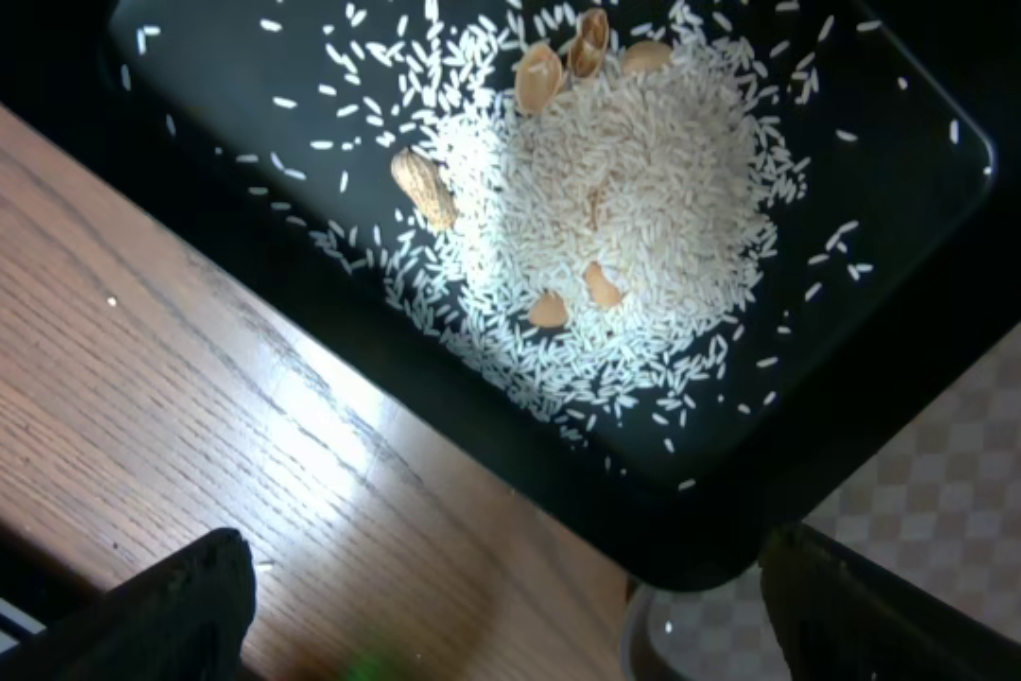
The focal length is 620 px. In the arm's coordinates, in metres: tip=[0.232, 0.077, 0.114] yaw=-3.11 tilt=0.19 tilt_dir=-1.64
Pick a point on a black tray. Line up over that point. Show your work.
Black tray: pixel (976, 237)
Where the gripper would land: (495, 343)
Error right in the picture ≈ 0.156 m
Error up in the picture ≈ 0.039 m
Picture right, in the arm's axes = (cos(yaw), sin(yaw)) = (cos(-3.11), sin(-3.11)) = (-1.000, -0.032)
Picture up, in the arm's axes = (-sin(yaw), cos(yaw)) = (0.032, -1.000)
Move = error right × picture right + error up × picture up = 0.156 × (-1.000, -0.032) + 0.039 × (0.032, -1.000) = (-0.155, -0.044) m
Goal = tip + move = (0.232, 0.077) + (-0.155, -0.044) = (0.077, 0.033) m
Distance to move = √((-0.155)² + (-0.044)²) = 0.161 m
Already lined up (within 0.02 m)? 0.161 ≥ 0.02, so no
